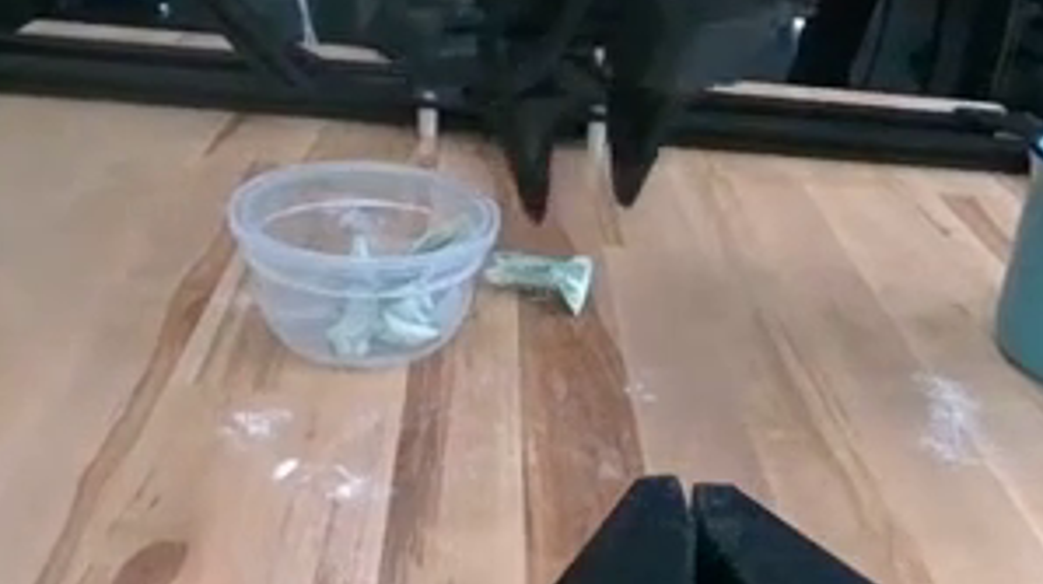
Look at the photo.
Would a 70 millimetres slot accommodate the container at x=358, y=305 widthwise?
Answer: no
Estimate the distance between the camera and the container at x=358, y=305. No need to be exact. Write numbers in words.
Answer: four hundred thirty millimetres
